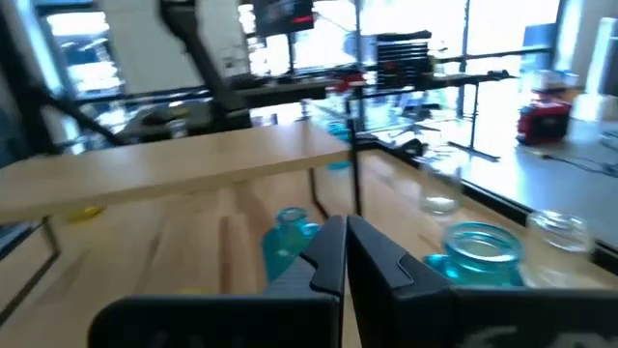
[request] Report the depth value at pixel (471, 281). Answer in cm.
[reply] 18.7 cm.
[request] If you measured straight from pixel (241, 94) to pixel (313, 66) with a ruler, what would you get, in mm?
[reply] 2304 mm.
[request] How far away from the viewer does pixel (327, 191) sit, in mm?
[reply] 593 mm.
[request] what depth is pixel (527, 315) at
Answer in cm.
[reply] 3.5 cm.
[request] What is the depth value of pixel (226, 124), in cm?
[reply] 68.5 cm.
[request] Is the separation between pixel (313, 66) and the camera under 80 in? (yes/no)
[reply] No.
